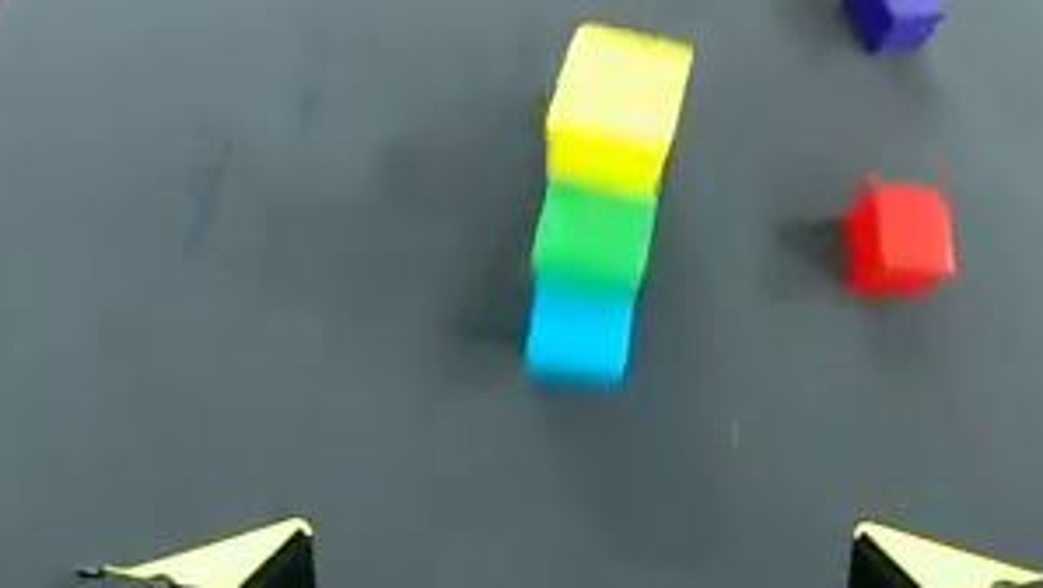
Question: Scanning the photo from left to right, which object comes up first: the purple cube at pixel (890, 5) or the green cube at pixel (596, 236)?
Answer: the green cube

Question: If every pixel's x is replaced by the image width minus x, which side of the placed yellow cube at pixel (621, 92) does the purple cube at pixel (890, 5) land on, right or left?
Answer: left

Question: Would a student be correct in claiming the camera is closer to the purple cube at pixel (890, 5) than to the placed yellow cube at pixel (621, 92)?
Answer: no

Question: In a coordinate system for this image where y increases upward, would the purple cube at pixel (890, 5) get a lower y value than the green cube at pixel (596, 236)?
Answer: no

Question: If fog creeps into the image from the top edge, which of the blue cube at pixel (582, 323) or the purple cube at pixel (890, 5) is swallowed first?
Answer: the purple cube

